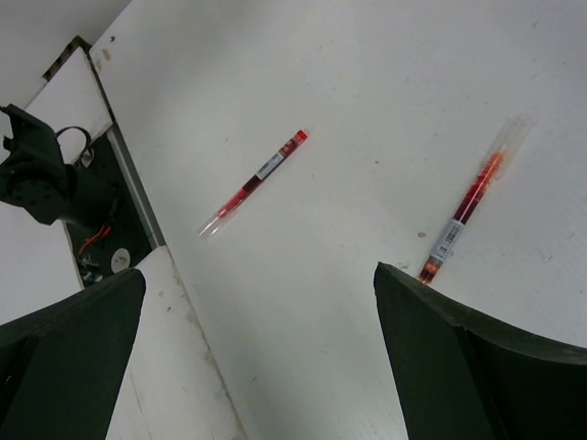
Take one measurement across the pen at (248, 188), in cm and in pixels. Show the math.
Actual size ≈ 14.4 cm
Edges: (201, 236), (307, 130)
Size in the image = sqrt((307 - 201)^2 + (236 - 130)^2) = 150 px
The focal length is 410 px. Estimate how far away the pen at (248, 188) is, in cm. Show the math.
Depth = focal length * actual size / size in the image = 410 * 14.4 / 150 = 39.4 cm
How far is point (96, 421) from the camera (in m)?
0.110
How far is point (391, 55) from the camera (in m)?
0.343
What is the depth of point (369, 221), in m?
0.318
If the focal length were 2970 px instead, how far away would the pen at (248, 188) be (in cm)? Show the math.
Depth = focal length * actual size / size in the image = 2970 * 14.4 / 150 = 285.1 cm
